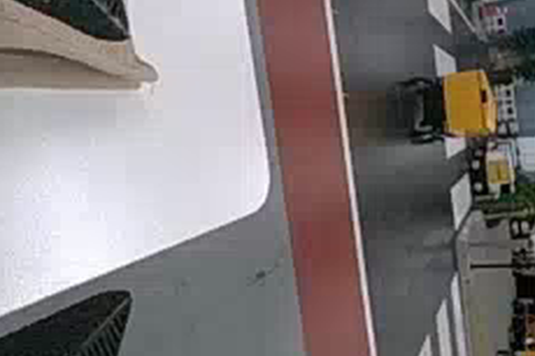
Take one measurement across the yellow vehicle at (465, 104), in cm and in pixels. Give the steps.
Physical span: about 75.1 cm
Edge pixels: (414, 112), (495, 101)
Span in the image = sqrt((495 - 414)^2 + (112 - 101)^2) = 82 px
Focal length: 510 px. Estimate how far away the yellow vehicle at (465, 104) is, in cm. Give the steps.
Distance from the camera = focal length * physical span / span in the image = 510 * 75.1 / 82 = 467.1 cm
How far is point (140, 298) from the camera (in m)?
1.384
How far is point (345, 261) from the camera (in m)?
2.874
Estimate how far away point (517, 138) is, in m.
13.843
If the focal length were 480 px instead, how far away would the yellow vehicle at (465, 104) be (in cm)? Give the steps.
Distance from the camera = focal length * physical span / span in the image = 480 * 75.1 / 82 = 439.6 cm
